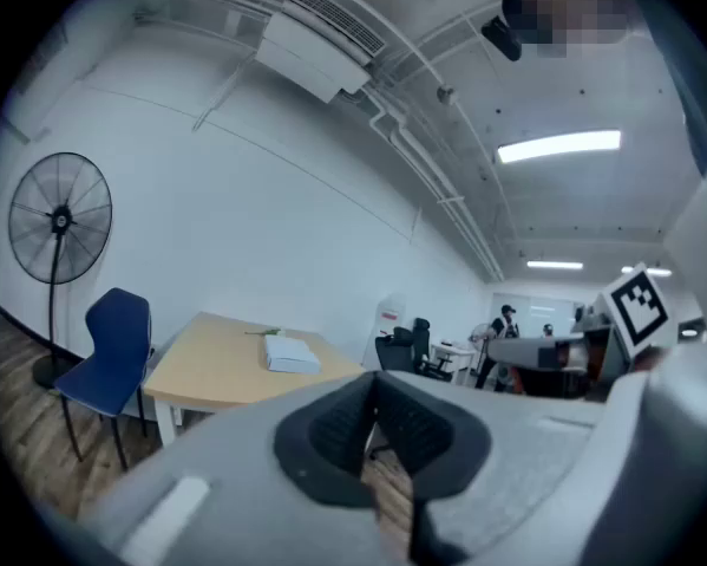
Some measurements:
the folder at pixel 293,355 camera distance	0.82 meters
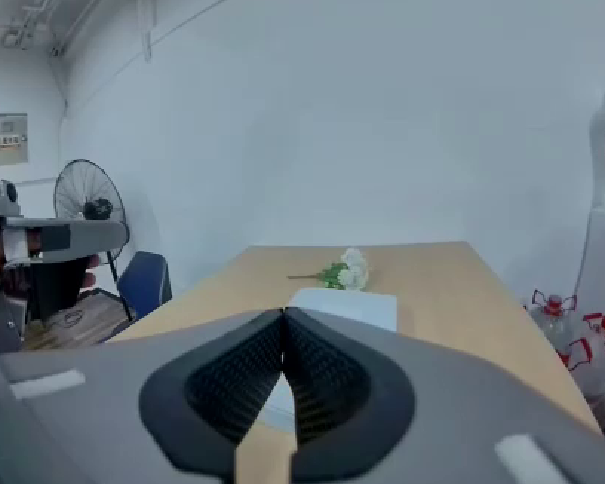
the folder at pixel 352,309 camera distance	0.49 meters
